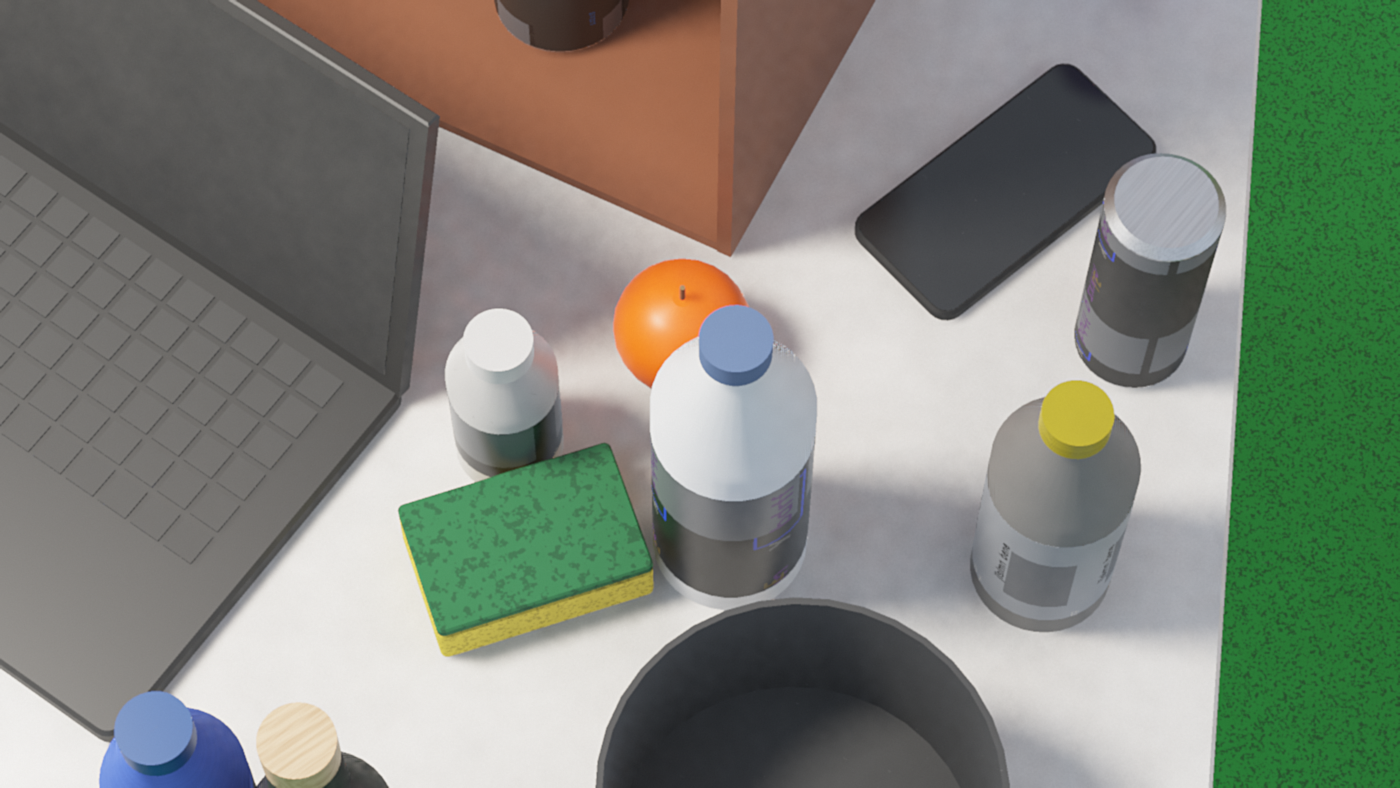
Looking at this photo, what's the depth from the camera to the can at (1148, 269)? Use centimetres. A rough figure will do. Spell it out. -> One hundred forty-six centimetres.
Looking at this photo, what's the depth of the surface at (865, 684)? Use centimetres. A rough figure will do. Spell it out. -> One hundred forty-eight centimetres.
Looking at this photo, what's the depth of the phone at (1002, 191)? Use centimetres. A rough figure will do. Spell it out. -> One hundred sixty-one centimetres.
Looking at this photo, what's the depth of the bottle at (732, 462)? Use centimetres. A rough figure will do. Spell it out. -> One hundred thirty-nine centimetres.
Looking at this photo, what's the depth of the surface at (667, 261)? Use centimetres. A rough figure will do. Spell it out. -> One hundred fifty-four centimetres.
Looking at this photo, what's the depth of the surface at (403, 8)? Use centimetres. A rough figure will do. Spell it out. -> One hundred sixty-five centimetres.
